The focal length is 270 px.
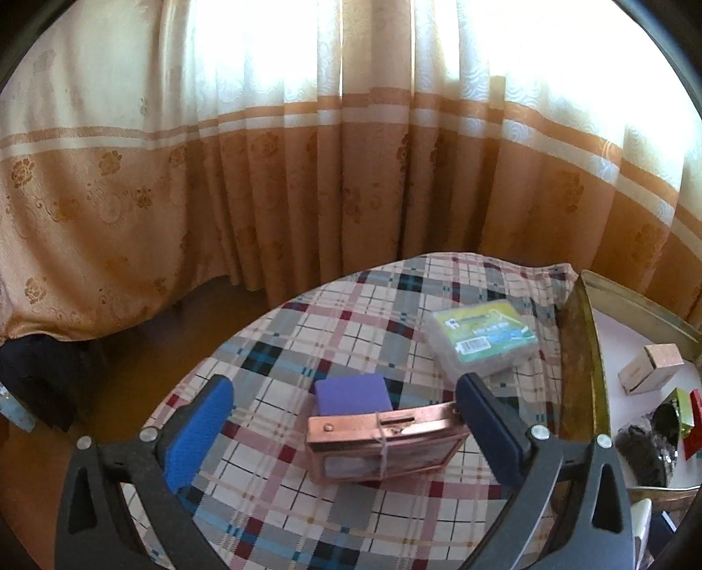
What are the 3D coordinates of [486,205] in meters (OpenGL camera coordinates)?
(0.252, 0.168, -0.402)

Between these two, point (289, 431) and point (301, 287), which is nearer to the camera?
point (289, 431)

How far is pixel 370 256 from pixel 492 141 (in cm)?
35.1

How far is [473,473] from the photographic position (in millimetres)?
113

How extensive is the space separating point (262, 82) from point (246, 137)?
6.50 inches

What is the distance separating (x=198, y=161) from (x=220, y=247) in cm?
37.8

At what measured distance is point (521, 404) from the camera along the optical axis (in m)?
0.140

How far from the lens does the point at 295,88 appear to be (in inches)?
18.16

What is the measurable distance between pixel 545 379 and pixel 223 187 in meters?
1.014

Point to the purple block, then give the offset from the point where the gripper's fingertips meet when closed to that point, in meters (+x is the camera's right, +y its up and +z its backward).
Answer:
[351,393], offset (0.005, -0.015, -0.007)

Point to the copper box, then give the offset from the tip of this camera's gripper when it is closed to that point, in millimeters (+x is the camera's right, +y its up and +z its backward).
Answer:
(381, 443), offset (15, -21, 37)

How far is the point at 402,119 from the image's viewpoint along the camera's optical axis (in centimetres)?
37.6

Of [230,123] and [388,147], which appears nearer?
[388,147]

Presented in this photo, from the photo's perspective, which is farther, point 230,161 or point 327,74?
point 230,161

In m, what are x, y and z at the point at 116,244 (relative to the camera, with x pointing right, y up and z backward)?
(-0.719, 0.179, -0.611)

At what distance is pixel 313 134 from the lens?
516mm

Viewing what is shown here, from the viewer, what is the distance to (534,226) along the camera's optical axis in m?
0.377

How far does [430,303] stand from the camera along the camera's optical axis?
20.7 centimetres

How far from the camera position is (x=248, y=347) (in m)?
0.174
